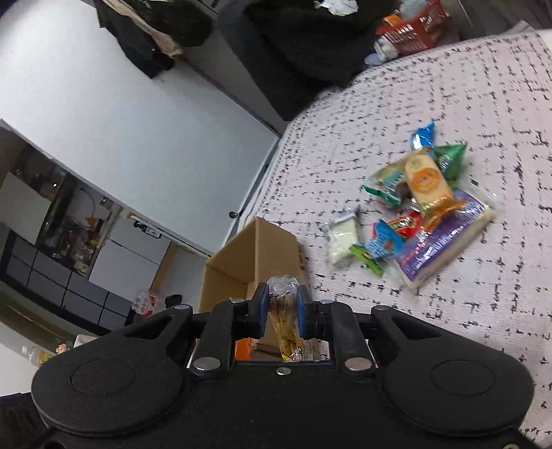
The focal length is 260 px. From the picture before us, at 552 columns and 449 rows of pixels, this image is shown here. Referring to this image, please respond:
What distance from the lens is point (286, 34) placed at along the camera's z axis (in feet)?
1.578

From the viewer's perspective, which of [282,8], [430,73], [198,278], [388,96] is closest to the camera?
[430,73]

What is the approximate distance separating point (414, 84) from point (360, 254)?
1.083 ft

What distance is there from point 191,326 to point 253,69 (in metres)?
0.653

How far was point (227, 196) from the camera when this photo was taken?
1542mm

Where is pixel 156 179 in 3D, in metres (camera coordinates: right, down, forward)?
(-0.696, -0.263, 1.274)

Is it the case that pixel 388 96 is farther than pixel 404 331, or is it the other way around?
pixel 388 96

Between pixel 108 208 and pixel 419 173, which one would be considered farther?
pixel 108 208

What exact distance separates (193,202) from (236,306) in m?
1.418

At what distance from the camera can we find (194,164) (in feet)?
4.599

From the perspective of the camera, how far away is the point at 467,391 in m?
0.037

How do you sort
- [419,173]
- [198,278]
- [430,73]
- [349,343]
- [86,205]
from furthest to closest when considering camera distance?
[86,205], [198,278], [430,73], [419,173], [349,343]

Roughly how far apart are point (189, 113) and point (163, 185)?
46.0 centimetres

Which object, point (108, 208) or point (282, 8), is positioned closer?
point (282, 8)

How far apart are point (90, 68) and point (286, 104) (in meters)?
1.287

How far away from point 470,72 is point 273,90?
0.472 m

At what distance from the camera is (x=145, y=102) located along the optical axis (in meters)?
1.185

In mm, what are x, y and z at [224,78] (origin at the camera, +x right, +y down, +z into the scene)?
(-359, -908, 1355)

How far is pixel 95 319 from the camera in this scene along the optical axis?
7.519ft

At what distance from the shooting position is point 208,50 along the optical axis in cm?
114.5

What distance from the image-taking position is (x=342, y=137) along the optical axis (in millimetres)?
457

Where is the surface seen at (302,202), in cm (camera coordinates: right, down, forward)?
(3.4, -4.5, 46.2)

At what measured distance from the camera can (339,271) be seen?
0.332 m
